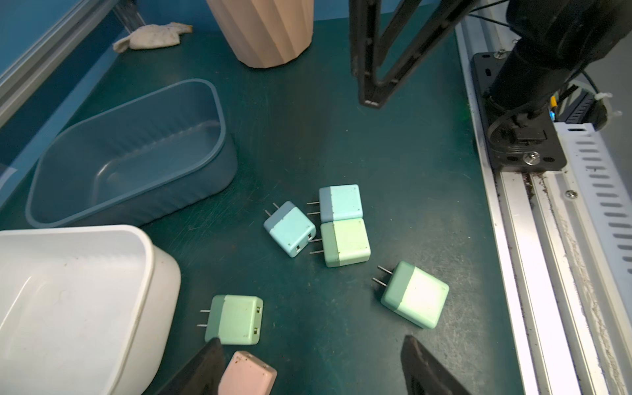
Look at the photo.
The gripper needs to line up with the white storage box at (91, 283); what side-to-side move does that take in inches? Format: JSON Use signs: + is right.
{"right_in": -10.4}

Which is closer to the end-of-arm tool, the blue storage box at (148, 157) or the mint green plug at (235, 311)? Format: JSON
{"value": "mint green plug"}

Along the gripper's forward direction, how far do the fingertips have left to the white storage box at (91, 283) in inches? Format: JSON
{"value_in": 5.4}

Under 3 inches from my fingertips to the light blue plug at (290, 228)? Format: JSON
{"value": false}

